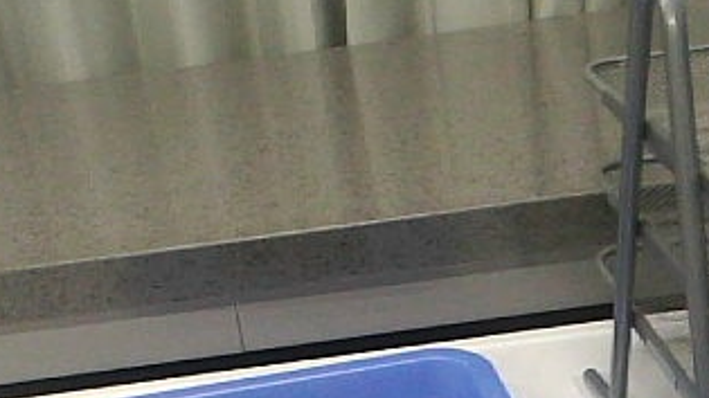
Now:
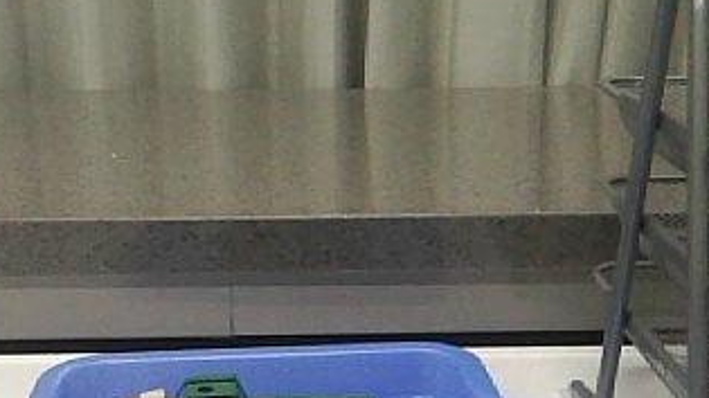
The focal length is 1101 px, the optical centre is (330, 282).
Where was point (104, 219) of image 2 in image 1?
[101, 257]
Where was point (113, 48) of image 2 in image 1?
[89, 37]
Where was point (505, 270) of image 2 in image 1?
[507, 259]
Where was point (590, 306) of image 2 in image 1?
[597, 281]
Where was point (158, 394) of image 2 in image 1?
out of view
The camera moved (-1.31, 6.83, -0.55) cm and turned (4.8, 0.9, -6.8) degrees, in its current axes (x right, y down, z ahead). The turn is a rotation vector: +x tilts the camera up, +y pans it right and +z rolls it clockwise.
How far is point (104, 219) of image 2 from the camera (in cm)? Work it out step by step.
Same point in image 1: (101, 257)
Lens distortion: small
Corrected for the turn = (101, 257) rotated by (-4.8, -0.9, 6.8) degrees = (82, 321)
Parallax in y = 321 - 219 = 102 px
Pixels from centre = 321 - 282 = 39 px
Depth = (focal length * move down - pixels from centre * move ahead) / parallax = (1101 * 6.83 - 39 * (-0.55)) / 102 = (7519.83 - (-21.45)) / 102 = 7541.28 / 102 = 73.9 cm
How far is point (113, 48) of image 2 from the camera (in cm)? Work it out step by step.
Same point in image 1: (89, 37)
Lens distortion: small
Corrected for the turn = (89, 37) rotated by (-4.8, -0.9, 6.8) degrees = (100, 104)
Parallax in y = 104 - 48 = 56 px
Pixels from centre = 104 - 282 = -178 px
Depth = (focal length * move down - pixels from centre * move ahead) / parallax = (1101 * 6.83 - (-178) * (-0.55)) / 56 = (7519.83 - 97.9) / 56 = 7421.93 / 56 = 132.5 cm
